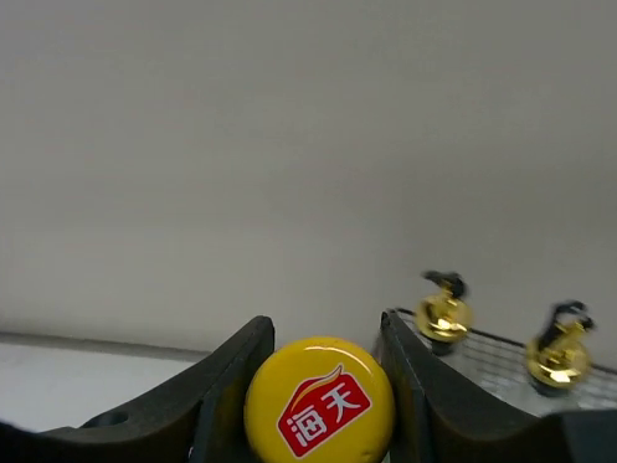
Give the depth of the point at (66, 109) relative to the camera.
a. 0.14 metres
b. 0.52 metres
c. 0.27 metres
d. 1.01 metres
b

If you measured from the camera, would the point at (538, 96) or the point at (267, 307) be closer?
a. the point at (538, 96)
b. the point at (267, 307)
a

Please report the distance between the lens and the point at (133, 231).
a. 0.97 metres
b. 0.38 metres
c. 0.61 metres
c

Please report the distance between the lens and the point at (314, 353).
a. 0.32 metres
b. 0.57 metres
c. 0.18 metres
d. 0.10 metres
d

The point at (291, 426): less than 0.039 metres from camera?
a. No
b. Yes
a

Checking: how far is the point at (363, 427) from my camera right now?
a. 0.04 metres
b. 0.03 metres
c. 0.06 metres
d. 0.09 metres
d

